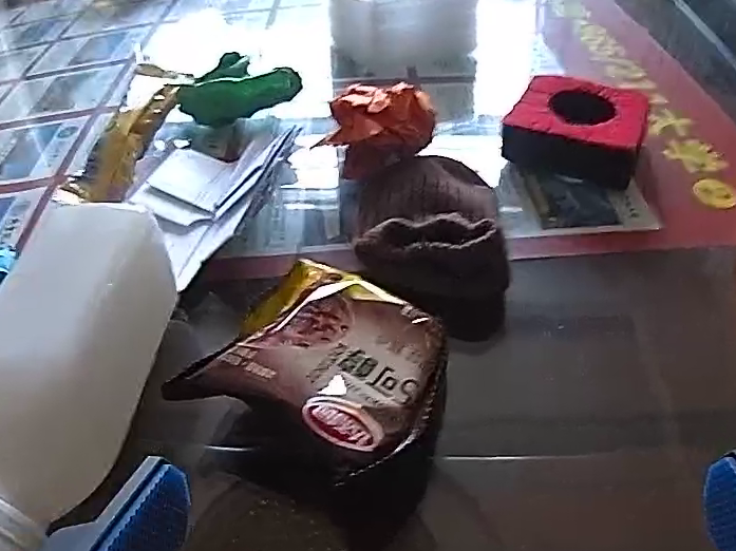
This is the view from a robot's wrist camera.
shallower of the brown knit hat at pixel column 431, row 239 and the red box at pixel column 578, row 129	The brown knit hat
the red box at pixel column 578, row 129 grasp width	7 cm
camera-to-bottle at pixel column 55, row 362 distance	16 cm
